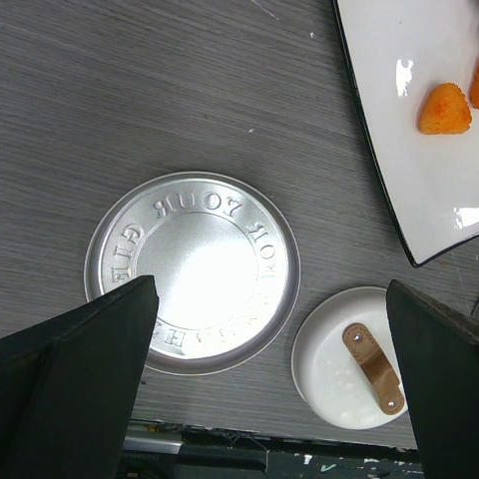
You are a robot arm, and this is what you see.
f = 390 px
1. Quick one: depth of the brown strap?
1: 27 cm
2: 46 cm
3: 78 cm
1
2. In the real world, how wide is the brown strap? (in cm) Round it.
2 cm
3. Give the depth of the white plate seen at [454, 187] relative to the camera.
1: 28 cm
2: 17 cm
1
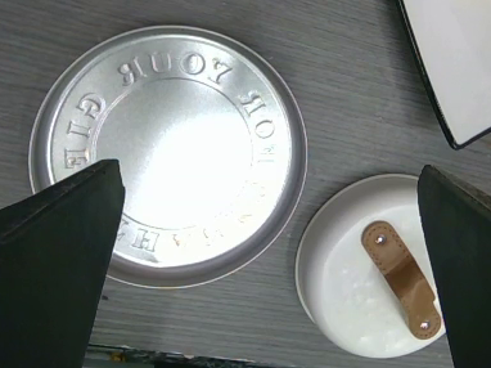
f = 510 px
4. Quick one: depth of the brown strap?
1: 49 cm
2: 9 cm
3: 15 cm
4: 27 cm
4
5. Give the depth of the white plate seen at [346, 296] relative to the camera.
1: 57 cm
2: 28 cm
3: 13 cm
2
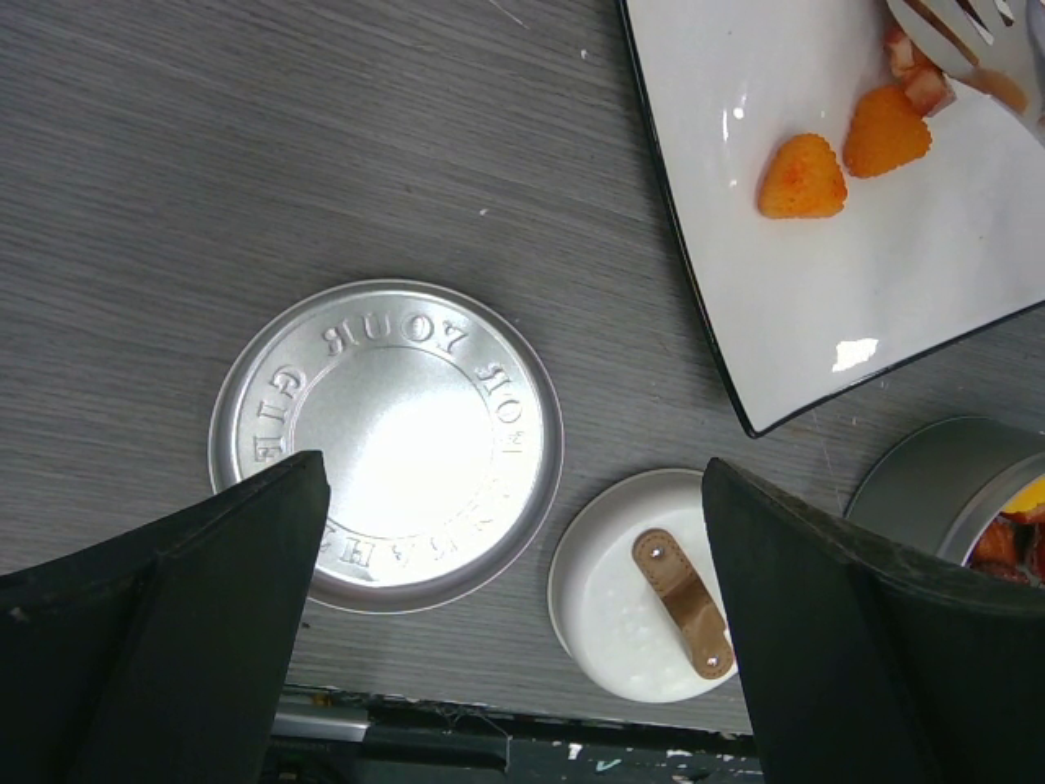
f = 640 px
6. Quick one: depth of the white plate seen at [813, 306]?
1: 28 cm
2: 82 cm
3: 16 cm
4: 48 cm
1
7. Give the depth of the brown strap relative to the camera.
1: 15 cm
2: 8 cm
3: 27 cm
3
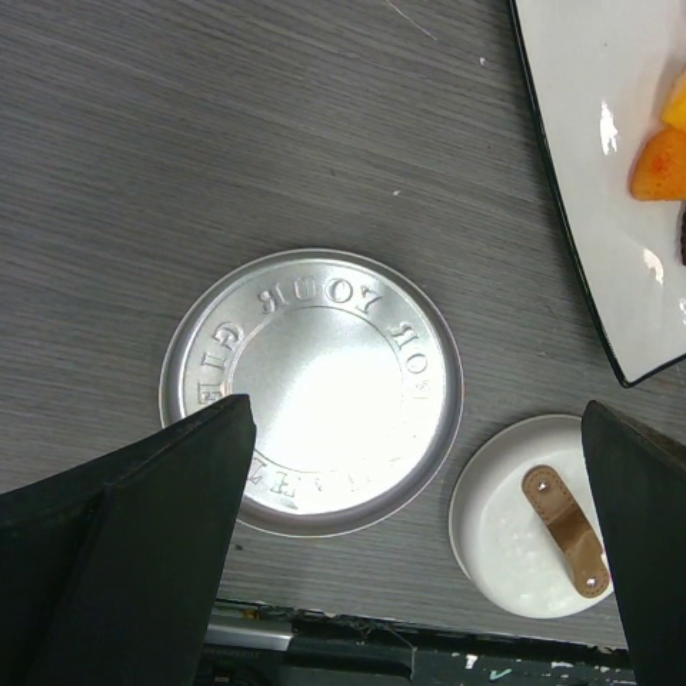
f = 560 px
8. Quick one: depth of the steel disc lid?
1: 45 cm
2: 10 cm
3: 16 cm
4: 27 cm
4
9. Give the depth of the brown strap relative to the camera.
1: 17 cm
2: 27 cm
2
